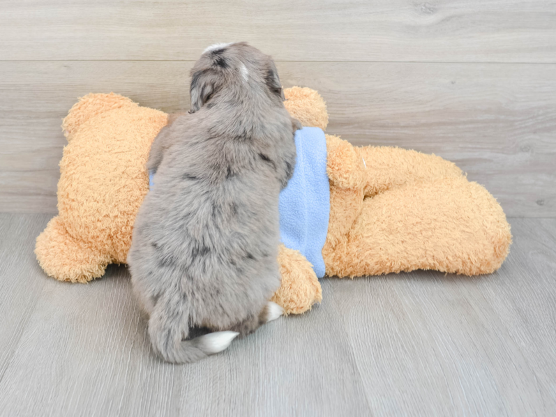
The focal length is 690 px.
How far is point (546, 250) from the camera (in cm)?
67.3
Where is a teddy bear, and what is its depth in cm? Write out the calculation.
Pixel: (314, 213)
Edges: (59, 181), (509, 226)
Apparent size = sqrt((509 - 59)^2 + (226 - 181)^2) = 452 px
Real size ≈ 40.4 cm
Depth = focal length * real size / apparent size = 690 * 40.4 / 452 = 61.7 cm
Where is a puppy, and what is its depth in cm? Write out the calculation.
Pixel: (216, 207)
Edges: (185, 360), (244, 42)
Apparent size = sqrt((244 - 185)^2 + (360 - 42)^2) = 323 px
Real size ≈ 25.2 cm
Depth = focal length * real size / apparent size = 690 * 25.2 / 323 = 53.8 cm
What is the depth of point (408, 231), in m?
0.615
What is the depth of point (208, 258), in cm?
51.8
